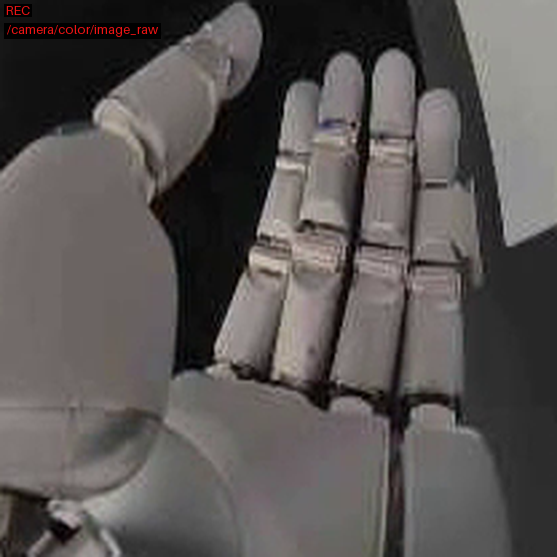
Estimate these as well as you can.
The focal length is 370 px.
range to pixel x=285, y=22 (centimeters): 54.0
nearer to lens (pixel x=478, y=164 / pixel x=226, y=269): pixel x=478, y=164
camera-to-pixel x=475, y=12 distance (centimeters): 19.0
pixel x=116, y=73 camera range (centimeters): 58.5
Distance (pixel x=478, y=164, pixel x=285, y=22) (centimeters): 41.5
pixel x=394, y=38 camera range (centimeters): 53.0
